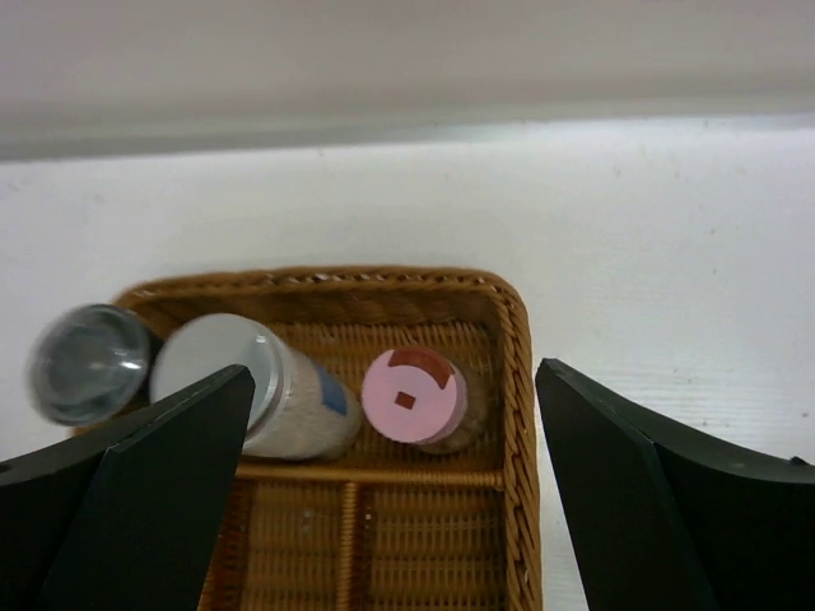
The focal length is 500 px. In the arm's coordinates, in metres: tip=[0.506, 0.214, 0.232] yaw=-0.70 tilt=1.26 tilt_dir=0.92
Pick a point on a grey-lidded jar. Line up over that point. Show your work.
Grey-lidded jar: pixel (83, 363)
Spot straight below the gripper: (430, 425)
Offset right in the image ≈ -0.168 m
Offset up in the image ≈ 0.031 m
Image right, in the arm's axes = (cos(yaw), sin(yaw)) = (cos(-0.70), sin(-0.70)) = (0.765, -0.644)
Image up, in the arm's axes = (-sin(yaw), cos(yaw)) = (0.644, 0.765)
Move = offset right × image right + offset up × image up = -0.168 × (0.765, -0.644) + 0.031 × (0.644, 0.765) = (-0.109, 0.132) m
Target = tip + move = (0.506, 0.214) + (-0.109, 0.132) = (0.397, 0.346) m
Length of the move = √((-0.109)² + 0.132²) = 0.171 m
Already lined up (within 0.02 m)? 0.171 ≥ 0.02, so no
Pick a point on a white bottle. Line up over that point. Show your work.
White bottle: pixel (210, 346)
Spot straight below the gripper: (430, 425)
Offset right in the image ≈ -0.090 m
Offset up in the image ≈ 0.030 m
Image right, in the arm's axes = (cos(yaw), sin(yaw)) = (cos(-0.70), sin(-0.70)) = (0.765, -0.644)
Image up, in the arm's axes = (-sin(yaw), cos(yaw)) = (0.644, 0.765)
Move = offset right × image right + offset up × image up = -0.090 × (0.765, -0.644) + 0.030 × (0.644, 0.765) = (-0.050, 0.081) m
Target = tip + move = (0.506, 0.214) + (-0.050, 0.081) = (0.456, 0.295) m
Length of the move = √((-0.050)² + 0.081²) = 0.095 m
Already lined up (within 0.02 m)? 0.095 ≥ 0.02, so no
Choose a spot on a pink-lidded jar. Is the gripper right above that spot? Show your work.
Pink-lidded jar: pixel (410, 397)
Spot straight below the gripper: (430, 425)
Offset right in the image ≈ -0.010 m
Offset up in the image ≈ 0.013 m
Image right, in the arm's axes = (cos(yaw), sin(yaw)) = (cos(-0.70), sin(-0.70)) = (0.765, -0.644)
Image up, in the arm's axes = (-sin(yaw), cos(yaw)) = (0.644, 0.765)
Move = offset right × image right + offset up × image up = -0.010 × (0.765, -0.644) + 0.013 × (0.644, 0.765) = (0.001, 0.016) m
Target = tip + move = (0.506, 0.214) + (0.001, 0.016) = (0.507, 0.230) m
Length of the move = √(0.001² + 0.016²) = 0.016 m
Lined up (within 0.02 m)? 0.016 < 0.02, so yes
